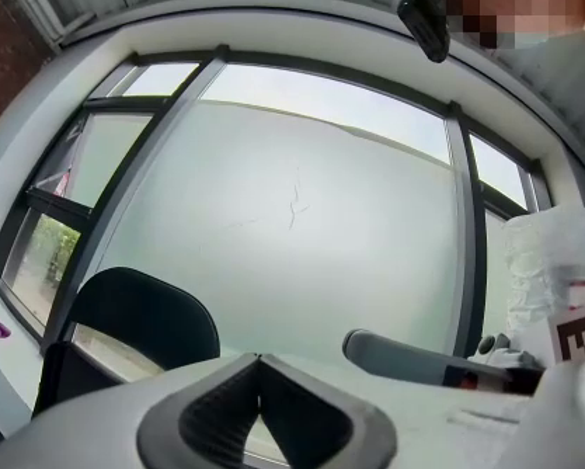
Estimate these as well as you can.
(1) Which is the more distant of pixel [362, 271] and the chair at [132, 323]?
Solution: I think pixel [362, 271].
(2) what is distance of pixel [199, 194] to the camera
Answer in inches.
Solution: The depth is 34.4 in.
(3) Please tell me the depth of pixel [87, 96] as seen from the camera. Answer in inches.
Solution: Its depth is about 38.7 in.
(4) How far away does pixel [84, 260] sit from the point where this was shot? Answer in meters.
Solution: 0.628 m or so.
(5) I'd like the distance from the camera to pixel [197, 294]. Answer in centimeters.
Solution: Around 73.4 cm.
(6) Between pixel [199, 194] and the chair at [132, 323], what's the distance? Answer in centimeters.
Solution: Approximately 63.1 cm.
